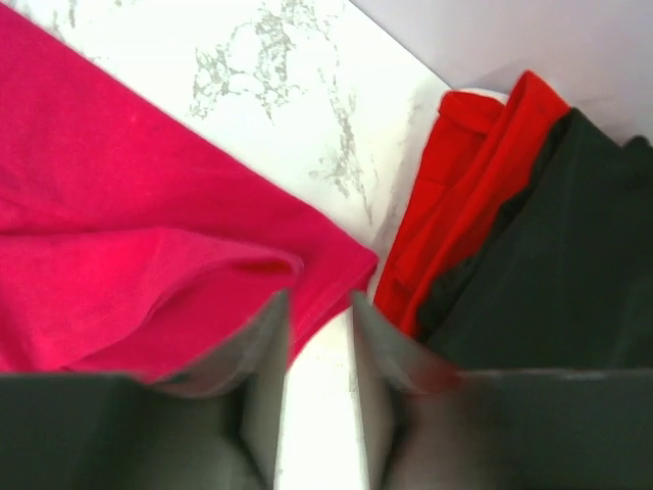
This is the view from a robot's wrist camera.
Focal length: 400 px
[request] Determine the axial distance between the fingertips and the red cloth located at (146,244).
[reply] The red cloth located at (146,244): 7.6 cm.
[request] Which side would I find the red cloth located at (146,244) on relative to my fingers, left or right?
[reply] Left, that's it.
